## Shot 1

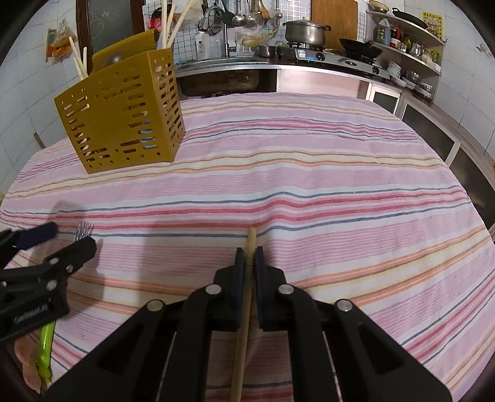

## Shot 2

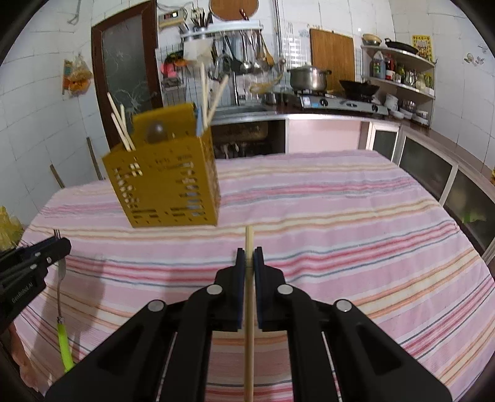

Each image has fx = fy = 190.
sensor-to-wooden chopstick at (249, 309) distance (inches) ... 4
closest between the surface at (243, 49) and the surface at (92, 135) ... surface at (243, 49)
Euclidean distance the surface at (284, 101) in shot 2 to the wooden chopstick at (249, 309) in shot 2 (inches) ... 56
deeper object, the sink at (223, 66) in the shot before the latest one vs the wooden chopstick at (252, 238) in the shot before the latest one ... sink
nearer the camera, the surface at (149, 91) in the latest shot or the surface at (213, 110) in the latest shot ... surface at (213, 110) in the latest shot
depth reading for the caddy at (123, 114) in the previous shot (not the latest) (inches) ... 6
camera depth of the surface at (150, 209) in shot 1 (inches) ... 6
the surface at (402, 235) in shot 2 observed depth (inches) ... 8
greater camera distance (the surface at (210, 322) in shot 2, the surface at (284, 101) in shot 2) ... surface at (284, 101) in shot 2
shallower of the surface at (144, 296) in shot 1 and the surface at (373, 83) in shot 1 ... surface at (144, 296) in shot 1
